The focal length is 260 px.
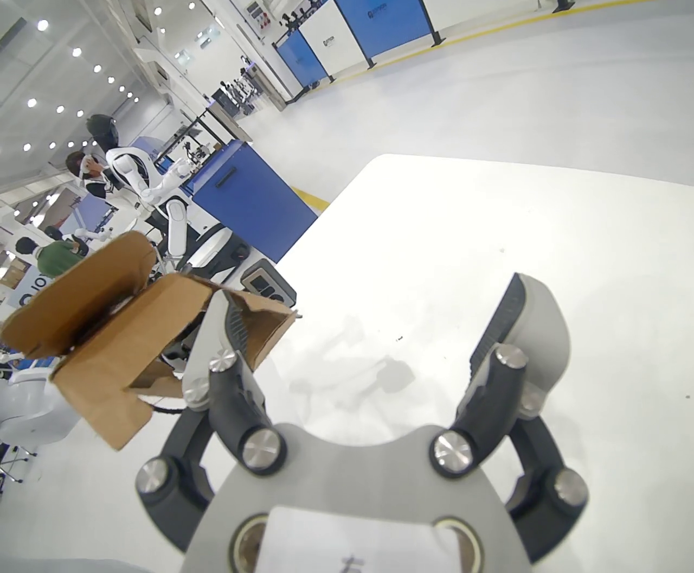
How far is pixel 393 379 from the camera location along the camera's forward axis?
1.237 feet

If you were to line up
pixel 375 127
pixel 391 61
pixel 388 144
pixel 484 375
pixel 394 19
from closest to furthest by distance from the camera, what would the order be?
1. pixel 484 375
2. pixel 388 144
3. pixel 375 127
4. pixel 394 19
5. pixel 391 61

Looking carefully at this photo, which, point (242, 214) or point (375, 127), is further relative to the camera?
point (375, 127)

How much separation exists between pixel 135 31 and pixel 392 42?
17.228 feet

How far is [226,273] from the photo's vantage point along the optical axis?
2.34m

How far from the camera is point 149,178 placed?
2.04 m

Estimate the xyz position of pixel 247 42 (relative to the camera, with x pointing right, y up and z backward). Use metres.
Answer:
(-2.042, 4.343, -4.627)

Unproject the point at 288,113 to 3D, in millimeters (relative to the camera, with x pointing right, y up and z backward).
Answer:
(-1354, 3273, -5194)

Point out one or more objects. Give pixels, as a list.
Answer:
- carton [124, 325]

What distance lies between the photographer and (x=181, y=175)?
198.2cm

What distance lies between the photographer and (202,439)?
0.08 meters

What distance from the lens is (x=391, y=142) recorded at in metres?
2.24

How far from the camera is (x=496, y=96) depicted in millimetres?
1816

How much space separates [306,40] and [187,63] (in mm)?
2841

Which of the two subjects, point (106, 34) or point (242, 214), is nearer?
point (242, 214)

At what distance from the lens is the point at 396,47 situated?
3.43 metres

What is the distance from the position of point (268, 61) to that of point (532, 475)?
6578mm

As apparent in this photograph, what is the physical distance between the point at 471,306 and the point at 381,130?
8.417 feet
